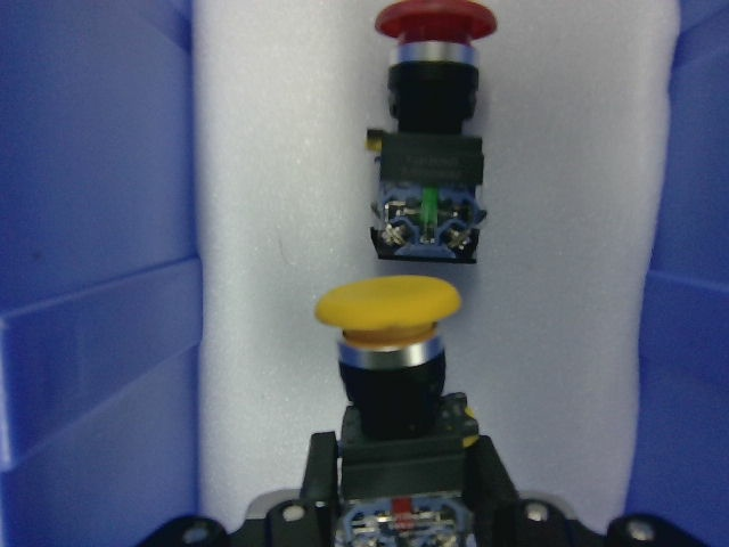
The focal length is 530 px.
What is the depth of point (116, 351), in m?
0.143
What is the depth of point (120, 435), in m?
0.148
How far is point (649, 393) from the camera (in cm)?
20.0
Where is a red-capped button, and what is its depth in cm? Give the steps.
Position in the image: (461, 22)
Opposite edges: (376, 22), (496, 22)
Size in the image = 496 - 376 = 120 px
Real size: about 3.7 cm
Depth = focal length * real size / size in the image = 530 * 3.7 / 120 = 16.3 cm
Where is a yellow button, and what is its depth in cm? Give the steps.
Position in the image: (399, 302)
Opposite edges: (318, 304), (459, 304)
Size in the image = 459 - 318 = 141 px
Real size: about 3.9 cm
Depth = focal length * real size / size in the image = 530 * 3.9 / 141 = 14.7 cm
